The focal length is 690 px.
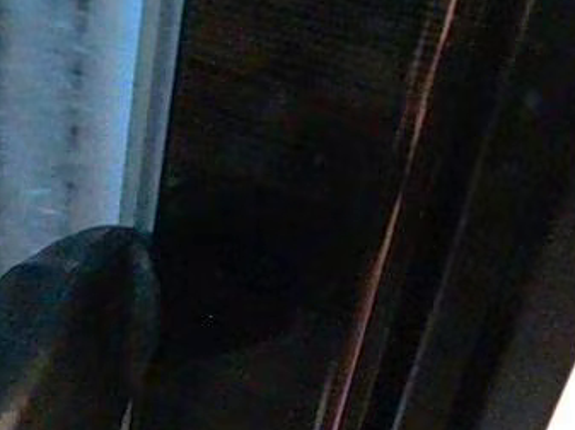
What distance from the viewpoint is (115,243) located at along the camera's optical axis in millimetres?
88

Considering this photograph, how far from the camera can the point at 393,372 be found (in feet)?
0.306

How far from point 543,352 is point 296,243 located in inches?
1.37

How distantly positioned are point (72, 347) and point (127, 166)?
34 millimetres

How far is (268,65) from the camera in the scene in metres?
0.080

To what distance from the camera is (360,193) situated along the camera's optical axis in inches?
3.26

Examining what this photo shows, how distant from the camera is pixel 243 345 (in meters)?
0.093

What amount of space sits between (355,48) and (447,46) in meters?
0.010

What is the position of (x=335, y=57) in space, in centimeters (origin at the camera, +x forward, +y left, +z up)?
(7.8, -0.5, 1.8)

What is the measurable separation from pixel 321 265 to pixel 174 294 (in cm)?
2.1

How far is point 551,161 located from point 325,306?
33mm

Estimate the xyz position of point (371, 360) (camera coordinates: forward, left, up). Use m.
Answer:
(0.093, -0.011, -0.020)

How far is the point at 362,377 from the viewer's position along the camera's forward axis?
0.094 m

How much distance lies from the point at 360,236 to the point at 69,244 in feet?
0.120

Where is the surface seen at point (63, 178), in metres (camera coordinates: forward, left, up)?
(0.103, 0.033, 0.005)

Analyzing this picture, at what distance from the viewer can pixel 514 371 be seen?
89mm

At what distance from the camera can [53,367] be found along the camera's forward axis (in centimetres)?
6.5

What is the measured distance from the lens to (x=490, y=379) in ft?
0.295
